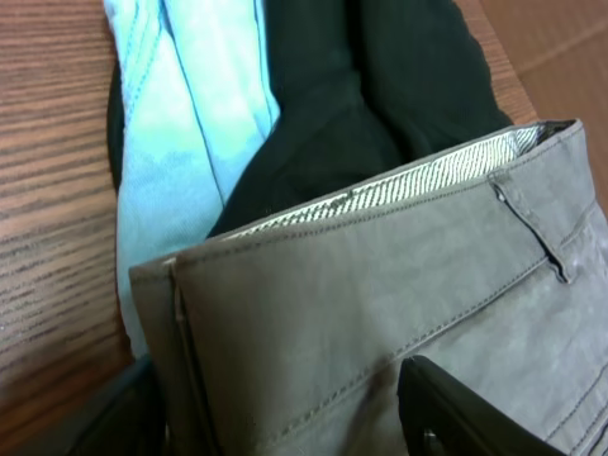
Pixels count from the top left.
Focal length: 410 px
Question: Check the photo: how much farther is pixel 318,329 than pixel 108,435?
Answer: Approx. 0.030 metres

Question: How far is pixel 101,86 located from pixel 540,137?
Answer: Approx. 0.186 metres

Question: Note to self: check how much farther pixel 101,86 is from the camera than pixel 422,426.
Answer: Approx. 0.057 metres

Question: How far off is pixel 233,60 from whoever took this picture?
Answer: Approx. 0.145 metres

Question: how far between pixel 455,224 and pixel 233,60
Answer: Approx. 0.095 metres

Question: Of pixel 455,224 and pixel 540,137, which has the smaller depth?
Answer: Pixel 455,224

Question: Estimate, in the real 3D scene, the distance from pixel 318,329 to pixel 108,435.
Answer: Approx. 0.047 metres

